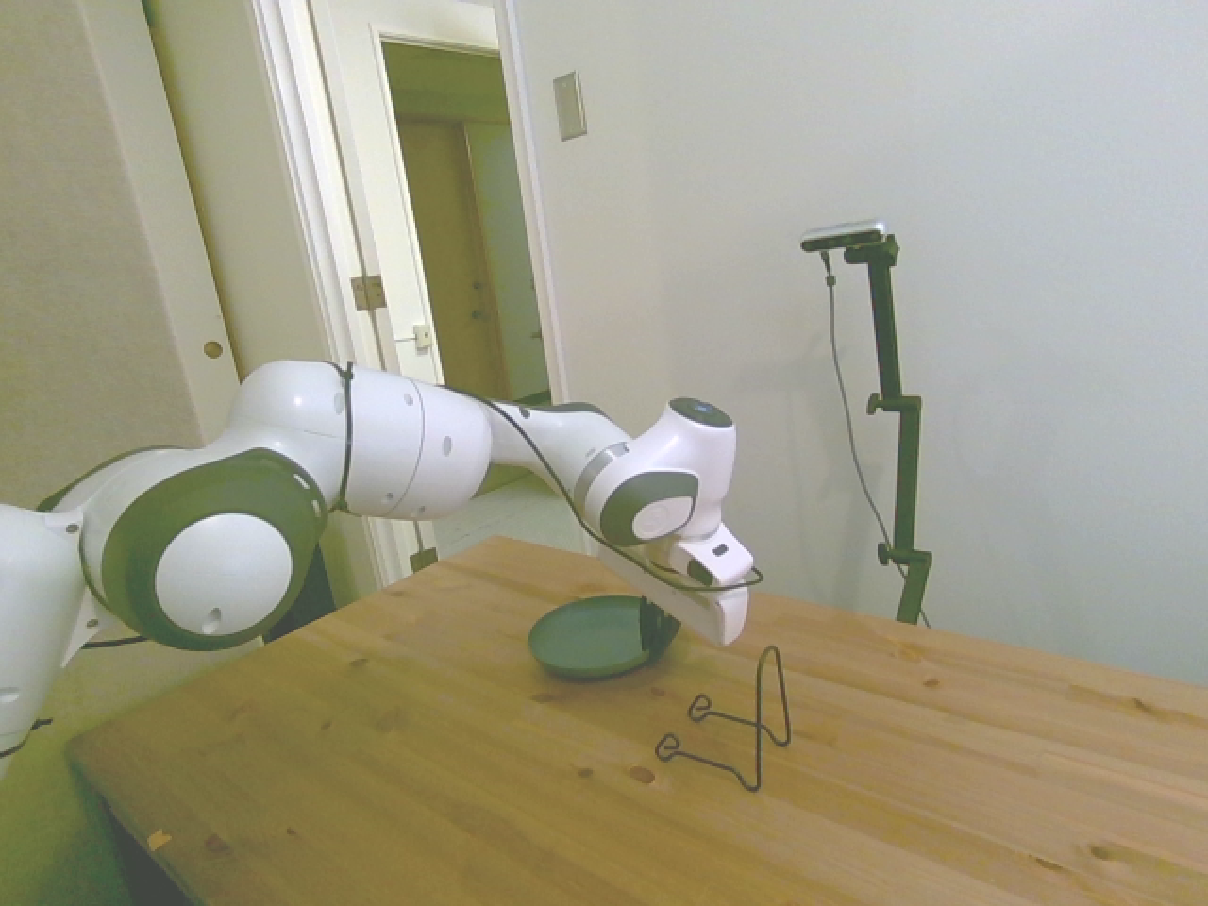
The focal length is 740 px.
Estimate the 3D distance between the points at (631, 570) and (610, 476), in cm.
21.7
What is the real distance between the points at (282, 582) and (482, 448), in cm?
18.4
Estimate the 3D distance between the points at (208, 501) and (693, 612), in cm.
54.7
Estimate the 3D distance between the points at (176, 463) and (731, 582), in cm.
52.3
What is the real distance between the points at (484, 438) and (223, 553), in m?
0.214
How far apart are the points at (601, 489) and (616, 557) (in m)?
0.214
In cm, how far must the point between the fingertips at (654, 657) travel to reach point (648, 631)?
4.7
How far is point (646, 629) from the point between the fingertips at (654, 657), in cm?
4.8
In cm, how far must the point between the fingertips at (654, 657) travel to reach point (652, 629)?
5.3
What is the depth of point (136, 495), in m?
0.407
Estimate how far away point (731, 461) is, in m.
0.749
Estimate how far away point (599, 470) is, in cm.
70.2
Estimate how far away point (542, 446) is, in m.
0.749
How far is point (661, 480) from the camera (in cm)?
69.3
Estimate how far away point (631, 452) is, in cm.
70.8
